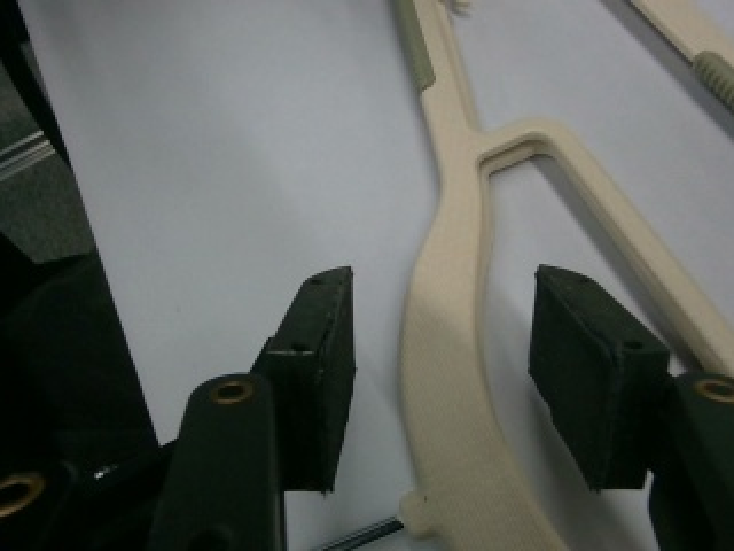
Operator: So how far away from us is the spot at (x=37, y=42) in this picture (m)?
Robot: Around 0.207 m
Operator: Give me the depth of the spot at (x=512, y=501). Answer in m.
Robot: Around 0.099 m
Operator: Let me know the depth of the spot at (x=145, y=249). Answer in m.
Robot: Around 0.149 m
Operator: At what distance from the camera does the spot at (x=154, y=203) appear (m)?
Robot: Around 0.156 m
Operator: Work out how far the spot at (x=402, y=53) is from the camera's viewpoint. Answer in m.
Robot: Around 0.166 m
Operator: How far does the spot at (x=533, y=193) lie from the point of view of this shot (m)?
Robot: Around 0.132 m
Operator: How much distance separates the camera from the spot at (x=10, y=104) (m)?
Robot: Around 0.954 m
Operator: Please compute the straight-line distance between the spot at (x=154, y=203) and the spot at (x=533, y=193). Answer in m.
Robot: Around 0.112 m
